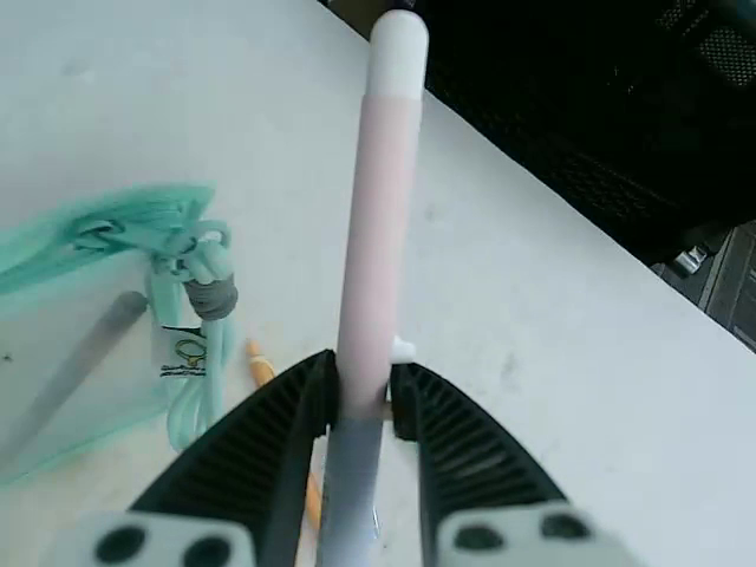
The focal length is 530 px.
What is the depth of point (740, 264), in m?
1.517
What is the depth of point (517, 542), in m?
0.075
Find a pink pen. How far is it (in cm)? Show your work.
Position in the image: (392, 103)
Endpoints: (344, 286), (397, 292)
Apparent size = sqrt((397 - 344)**2 + (292 - 286)**2) = 53 px
Actual size ~ 1.3 cm
Depth = focal length * actual size / apparent size = 530 * 1.3 / 53 = 13.0 cm
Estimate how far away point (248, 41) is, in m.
0.431
